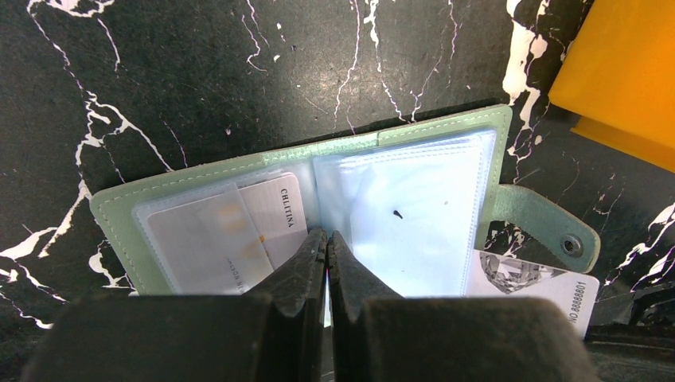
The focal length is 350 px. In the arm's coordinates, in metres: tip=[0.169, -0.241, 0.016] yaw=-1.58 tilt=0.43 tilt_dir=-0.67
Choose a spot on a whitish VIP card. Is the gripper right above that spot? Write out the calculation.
Whitish VIP card: pixel (505, 276)
Spot straight below the gripper: (324, 231)
Offset right in the image ≈ 0.070 m
Offset up in the image ≈ -0.012 m
Image right, in the arm's axes = (cos(yaw), sin(yaw)) = (cos(-1.58), sin(-1.58)) = (-0.009, -1.000)
Image up, in the arm's axes = (-sin(yaw), cos(yaw)) = (1.000, -0.009)
Move = offset right × image right + offset up × image up = 0.070 × (-0.009, -1.000) + (-0.012) × (1.000, -0.009) = (-0.013, -0.070) m
Goal = tip + move = (0.169, -0.241) + (-0.013, -0.070) = (0.156, -0.311) m
Distance to move = √((-0.013)² + (-0.070)²) = 0.071 m
Lined up (within 0.02 m)? 0.071 ≥ 0.02, so no
